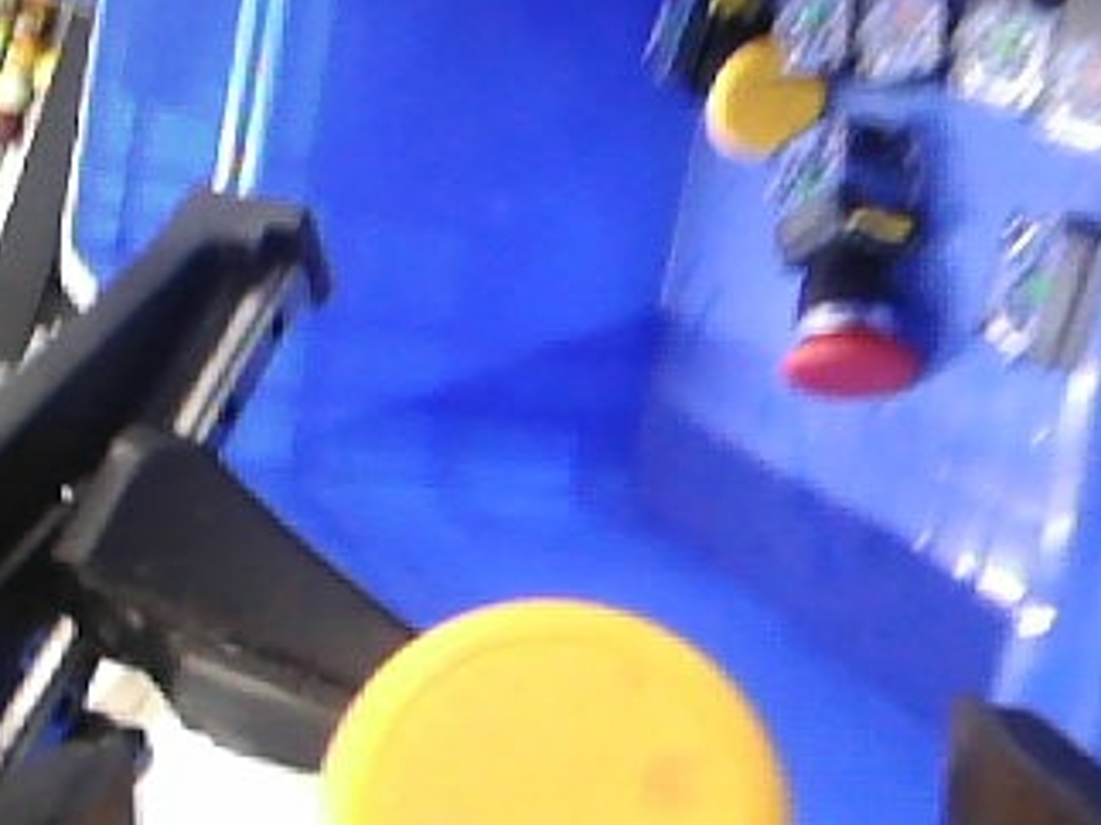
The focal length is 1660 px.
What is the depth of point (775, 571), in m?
0.507
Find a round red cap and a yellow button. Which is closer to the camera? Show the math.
Round red cap: at (850, 363), depth ≈ 45.5 cm
Yellow button: at (557, 789), depth ≈ 12.6 cm
Comparison: 12.6 < 45.5
Answer: yellow button
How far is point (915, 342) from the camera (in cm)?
45.9
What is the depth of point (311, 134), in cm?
55.4
